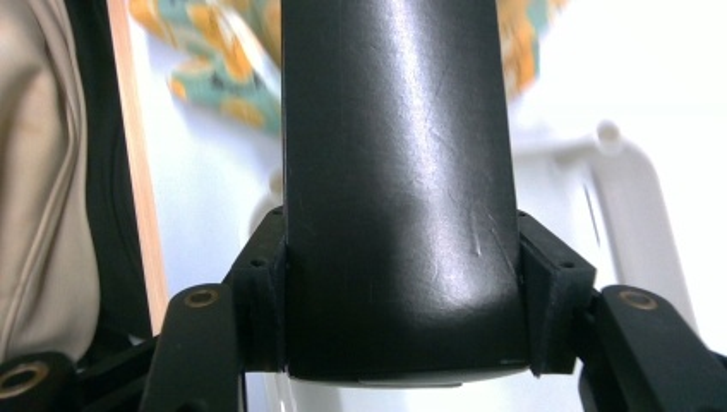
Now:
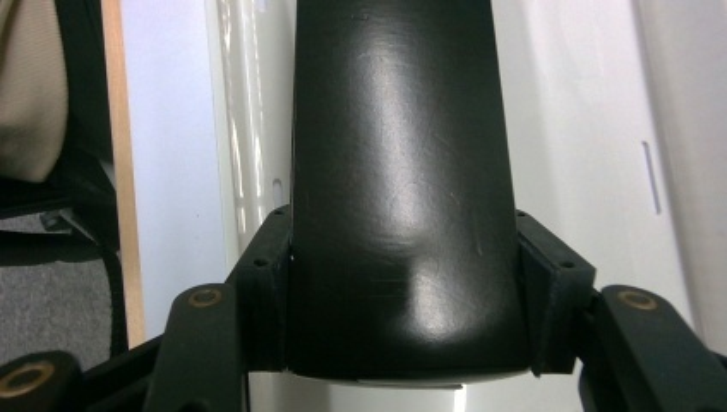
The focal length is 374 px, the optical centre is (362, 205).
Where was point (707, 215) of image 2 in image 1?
out of view
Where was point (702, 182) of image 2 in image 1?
out of view
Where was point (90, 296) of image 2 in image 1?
hidden
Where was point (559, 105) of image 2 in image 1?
hidden
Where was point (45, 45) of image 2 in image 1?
[81, 261]
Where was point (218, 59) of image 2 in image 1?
hidden
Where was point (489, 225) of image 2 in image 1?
moved
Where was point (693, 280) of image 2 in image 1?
out of view
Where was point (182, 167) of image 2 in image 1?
out of view
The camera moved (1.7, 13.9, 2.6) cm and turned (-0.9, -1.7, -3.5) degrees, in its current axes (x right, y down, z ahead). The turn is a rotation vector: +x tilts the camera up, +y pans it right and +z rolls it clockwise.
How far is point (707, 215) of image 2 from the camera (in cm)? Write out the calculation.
Same point in image 1: out of view, so can't triangulate
Depth ≈ 16.0 cm
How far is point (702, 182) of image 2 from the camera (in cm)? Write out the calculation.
Same point in image 1: out of view, so can't triangulate
Depth ≈ 16.1 cm
